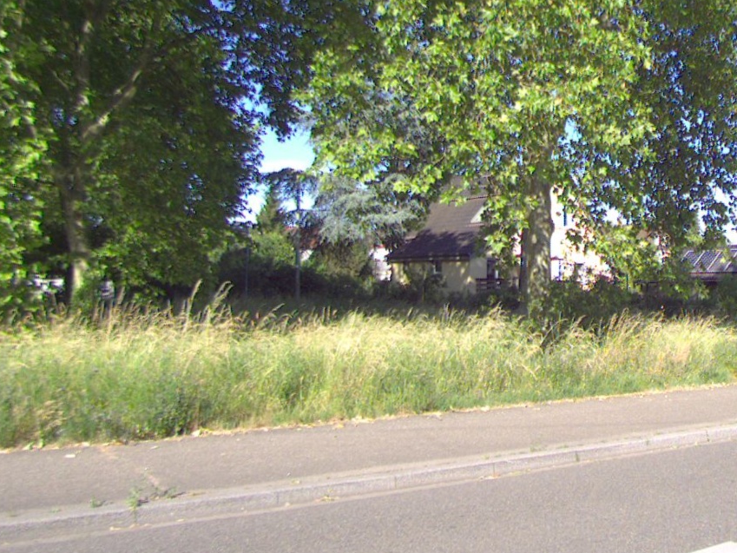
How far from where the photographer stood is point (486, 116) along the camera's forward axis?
36.2ft

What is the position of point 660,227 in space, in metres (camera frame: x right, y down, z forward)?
(6.78, -1.14, 19.28)

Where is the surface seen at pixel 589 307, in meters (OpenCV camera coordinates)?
(4.08, 0.56, 15.49)

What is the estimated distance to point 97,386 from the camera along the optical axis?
9.11 m

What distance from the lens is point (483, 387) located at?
35.8ft

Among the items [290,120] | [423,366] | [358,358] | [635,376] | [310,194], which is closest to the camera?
[423,366]

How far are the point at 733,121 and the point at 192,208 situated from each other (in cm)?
1251

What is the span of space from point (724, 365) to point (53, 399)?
377 inches

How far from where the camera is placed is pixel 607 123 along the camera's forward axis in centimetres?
1119

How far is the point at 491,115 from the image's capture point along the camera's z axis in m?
11.0

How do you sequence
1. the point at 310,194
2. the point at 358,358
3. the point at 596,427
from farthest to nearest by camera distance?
the point at 310,194
the point at 358,358
the point at 596,427

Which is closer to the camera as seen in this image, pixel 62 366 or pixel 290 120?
pixel 62 366

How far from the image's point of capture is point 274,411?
9.43 meters

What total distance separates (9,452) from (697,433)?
6653 mm

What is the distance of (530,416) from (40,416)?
496 centimetres

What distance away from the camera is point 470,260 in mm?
42058

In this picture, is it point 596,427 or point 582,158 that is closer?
point 596,427

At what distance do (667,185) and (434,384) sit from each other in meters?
10.1

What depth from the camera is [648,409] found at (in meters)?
10.2

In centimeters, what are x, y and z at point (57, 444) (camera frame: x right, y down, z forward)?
(-267, 144, 823)

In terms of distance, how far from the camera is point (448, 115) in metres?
11.4

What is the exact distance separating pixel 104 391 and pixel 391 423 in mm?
2813

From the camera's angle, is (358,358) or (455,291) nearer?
(358,358)
